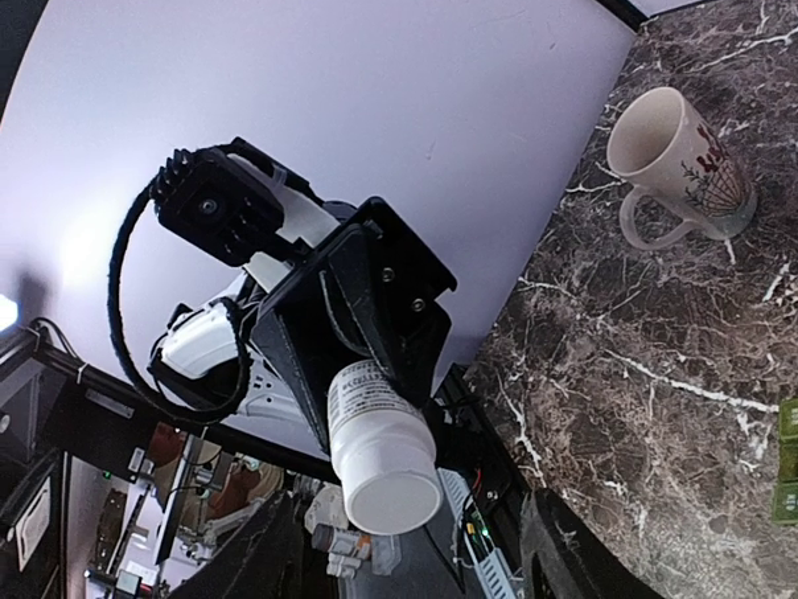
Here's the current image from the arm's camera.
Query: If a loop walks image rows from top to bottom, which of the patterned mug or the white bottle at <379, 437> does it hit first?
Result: the patterned mug
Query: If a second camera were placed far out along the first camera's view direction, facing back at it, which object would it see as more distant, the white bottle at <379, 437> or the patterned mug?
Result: the white bottle
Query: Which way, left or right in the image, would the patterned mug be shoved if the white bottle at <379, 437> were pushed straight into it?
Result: right
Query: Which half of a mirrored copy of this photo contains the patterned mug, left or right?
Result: left
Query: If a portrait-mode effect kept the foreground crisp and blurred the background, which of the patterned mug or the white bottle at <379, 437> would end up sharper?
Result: the white bottle
